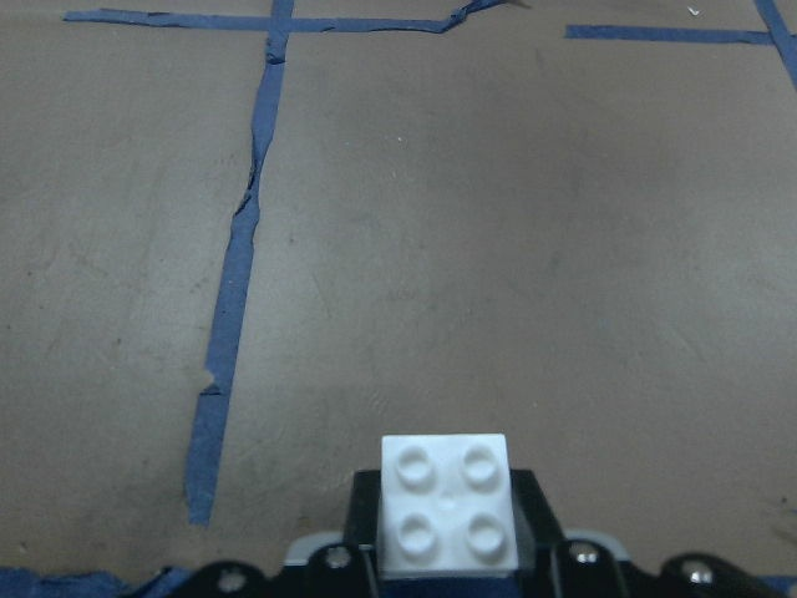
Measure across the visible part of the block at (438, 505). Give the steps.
True size ~ 3.1 cm
Edge pixels: (381, 507), (511, 504)
Size in pixels = sqrt((511 - 381)**2 + (507 - 504)**2) = 130 px
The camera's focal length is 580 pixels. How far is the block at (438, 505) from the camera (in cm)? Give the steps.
Depth = focal length * true size / size in pixels = 580 * 3.1 / 130 = 13.8 cm
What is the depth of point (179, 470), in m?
0.174
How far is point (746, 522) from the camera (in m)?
0.171
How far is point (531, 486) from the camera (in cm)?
14.6
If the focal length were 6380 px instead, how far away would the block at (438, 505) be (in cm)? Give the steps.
Depth = focal length * true size / size in pixels = 6380 * 3.1 / 130 = 152.1 cm
